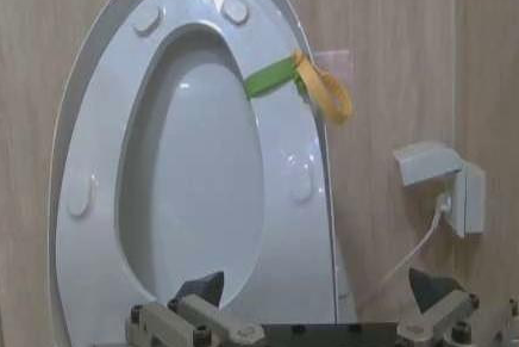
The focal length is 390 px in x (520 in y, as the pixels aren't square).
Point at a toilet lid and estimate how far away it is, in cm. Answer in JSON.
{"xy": [185, 179], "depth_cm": 59.0}
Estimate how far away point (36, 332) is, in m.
0.905
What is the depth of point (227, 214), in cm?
58.3
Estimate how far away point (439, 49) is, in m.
0.847
